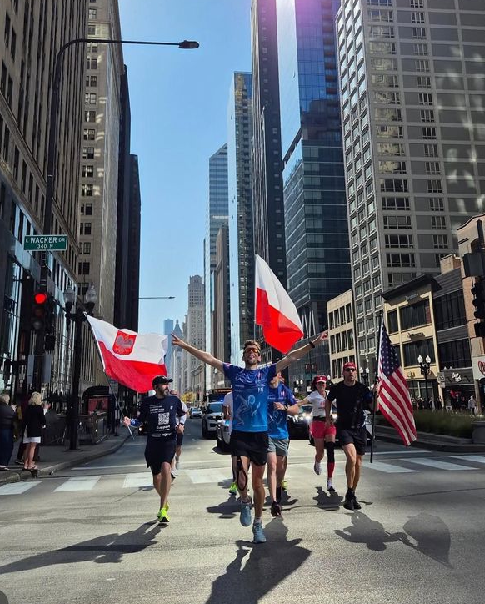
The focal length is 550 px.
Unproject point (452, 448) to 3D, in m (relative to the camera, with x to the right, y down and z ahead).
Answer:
(6.45, 4.48, 17.09)

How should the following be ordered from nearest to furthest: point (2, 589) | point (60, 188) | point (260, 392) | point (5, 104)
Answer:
point (2, 589) < point (260, 392) < point (5, 104) < point (60, 188)

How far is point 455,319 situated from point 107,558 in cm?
5496

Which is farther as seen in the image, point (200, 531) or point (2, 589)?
point (200, 531)

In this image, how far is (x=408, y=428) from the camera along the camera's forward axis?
37.2 ft

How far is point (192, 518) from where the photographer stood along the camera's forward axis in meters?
7.85

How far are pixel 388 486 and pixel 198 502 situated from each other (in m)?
3.57

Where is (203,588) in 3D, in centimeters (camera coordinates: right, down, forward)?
(-33, 244, 474)

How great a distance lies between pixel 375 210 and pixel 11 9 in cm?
5381

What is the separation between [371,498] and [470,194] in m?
75.9

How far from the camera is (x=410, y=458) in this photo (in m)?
15.3

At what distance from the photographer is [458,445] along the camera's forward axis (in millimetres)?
17057

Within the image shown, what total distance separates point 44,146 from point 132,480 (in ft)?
123

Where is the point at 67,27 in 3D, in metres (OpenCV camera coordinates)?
(-17.27, -27.17, 53.77)

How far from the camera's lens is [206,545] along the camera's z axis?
6.27 metres

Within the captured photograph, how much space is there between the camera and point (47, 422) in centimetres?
2361

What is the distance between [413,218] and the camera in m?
74.9

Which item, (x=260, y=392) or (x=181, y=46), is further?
(x=181, y=46)

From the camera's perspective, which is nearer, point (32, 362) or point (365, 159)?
point (32, 362)

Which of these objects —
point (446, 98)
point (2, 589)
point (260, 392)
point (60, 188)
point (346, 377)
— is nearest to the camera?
point (2, 589)

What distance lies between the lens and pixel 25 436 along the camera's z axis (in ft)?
45.8

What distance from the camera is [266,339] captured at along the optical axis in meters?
9.84

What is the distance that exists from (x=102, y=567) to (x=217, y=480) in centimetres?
678
